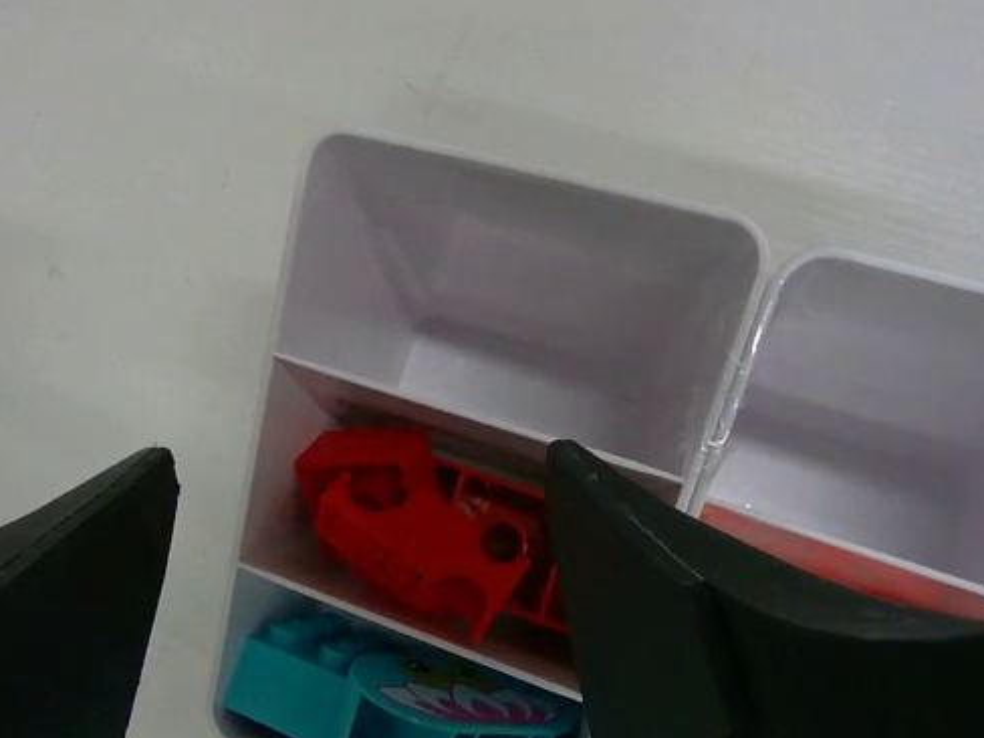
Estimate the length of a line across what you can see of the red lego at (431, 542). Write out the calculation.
True size ≈ 4.1 cm
Opposite edges: (397, 607), (472, 466)
Size in the image = sqrt((472 - 397)^2 + (607 - 466)^2) = 160 px
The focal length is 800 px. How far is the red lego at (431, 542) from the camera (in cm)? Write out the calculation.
Distance from the camera = focal length * true size / size in the image = 800 * 4.1 / 160 = 20.5 cm
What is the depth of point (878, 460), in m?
0.250
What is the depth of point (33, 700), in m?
0.089
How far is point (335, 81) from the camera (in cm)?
32.5
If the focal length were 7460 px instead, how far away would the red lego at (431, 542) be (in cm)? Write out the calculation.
Distance from the camera = focal length * true size / size in the image = 7460 * 4.1 / 160 = 191.2 cm
